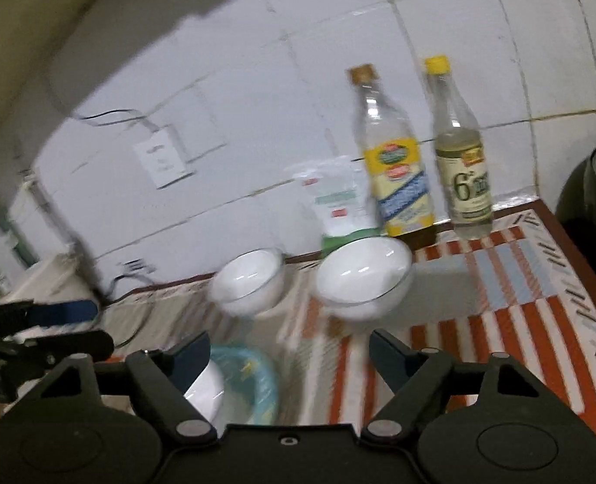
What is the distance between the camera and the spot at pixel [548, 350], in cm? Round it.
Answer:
23 cm.
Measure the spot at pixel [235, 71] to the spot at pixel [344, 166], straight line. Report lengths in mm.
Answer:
209 mm.
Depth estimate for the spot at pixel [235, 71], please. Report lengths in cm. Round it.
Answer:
41 cm.
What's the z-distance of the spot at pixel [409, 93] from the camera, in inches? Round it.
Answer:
15 in.
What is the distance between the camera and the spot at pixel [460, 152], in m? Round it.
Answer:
0.35 m.
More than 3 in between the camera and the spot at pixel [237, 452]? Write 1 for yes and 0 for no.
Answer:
0
